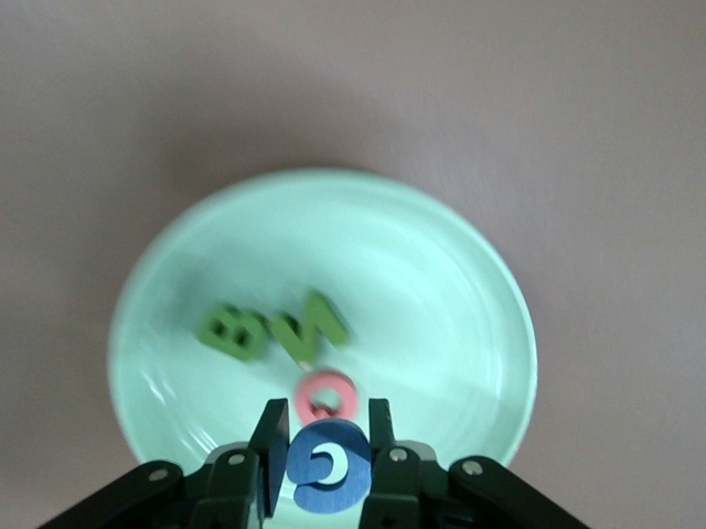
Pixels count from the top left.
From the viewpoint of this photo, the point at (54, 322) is 210 millimeters away.
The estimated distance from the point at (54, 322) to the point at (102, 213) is 62 millimeters.
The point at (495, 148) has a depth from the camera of 198 millimeters.
